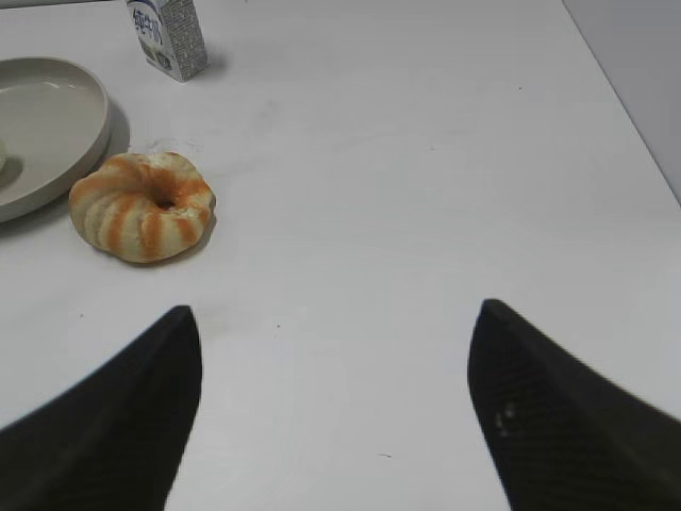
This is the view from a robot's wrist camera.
Looking from the camera, how much further away is point (481,104) than point (437,250)?
A) 54 mm B) 89 mm C) 33 mm
B) 89 mm
Find the distance between point (261,298) and the camera.
A) 736 mm B) 1407 mm C) 2688 mm D) 385 mm
D) 385 mm
Say whether point (19,299) sits closer to the lens than point (509,52) does.
A) Yes B) No
A) Yes
